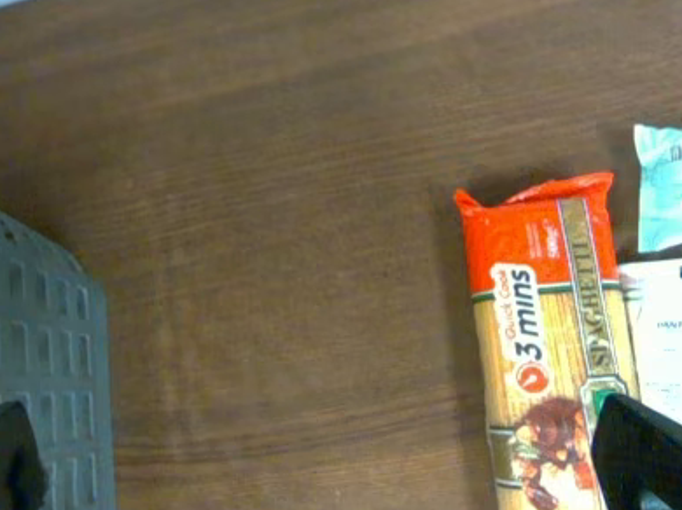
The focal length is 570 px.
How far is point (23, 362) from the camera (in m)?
0.289
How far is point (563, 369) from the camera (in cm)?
31.2
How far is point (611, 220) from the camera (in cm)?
36.1
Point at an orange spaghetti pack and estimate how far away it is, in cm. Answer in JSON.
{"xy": [548, 299], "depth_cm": 32.2}
